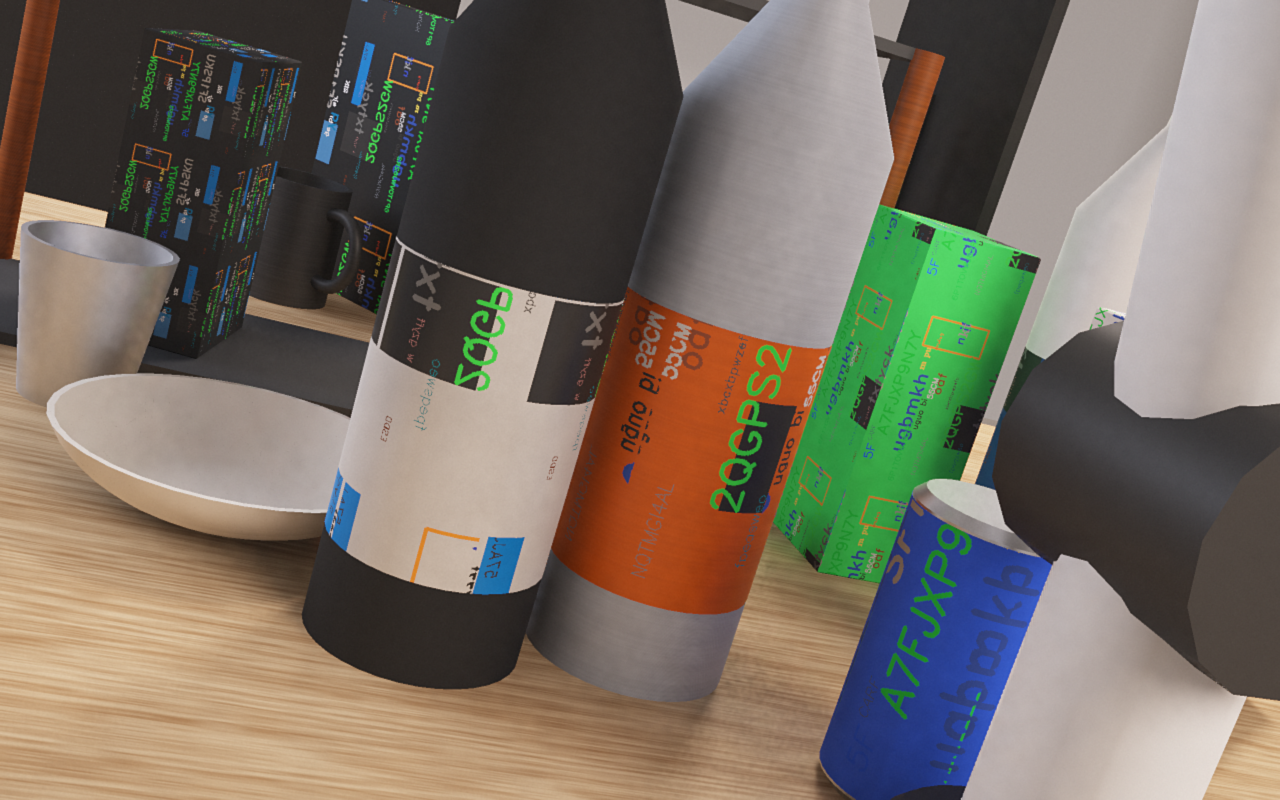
Q: Is the box at (202, 173) in front of the cup at (85, 303), as seen from the camera? (yes/no)
A: No
Q: Verify: the point at (878, 394) has smaller depth from the camera than the point at (49, 269). (yes/no)
A: No
Q: Can you tell me whether the bowl at (205, 451) or the point at (970, 472) is closer to the camera? Answer in a sentence.
A: Looking at the bowl at (205, 451) and the point at (970, 472), what sits nearer the lens is the bowl at (205, 451).
Q: What's the camera's distance to the point at (1227, 664) in mm? Answer in a sentence.
A: Looking through the camera, the point at (1227, 664) is about 369 millimeters away.
Q: Camera-to-point at (733, 109) range in mm? Answer in a sentence.
A: As far as I can tell, the point at (733, 109) is 509 millimeters from the camera.
Q: For this image, determine the depth of the point at (163, 418). In mm, please. Answer in a sentence.
A: Seen from the camera, the point at (163, 418) lies at a depth of 662 millimeters.
Q: Please report the distance between the lens and the point at (1202, 776). In mm, please. Answer in a sentence.
A: Looking through the camera, the point at (1202, 776) is about 404 millimeters away.
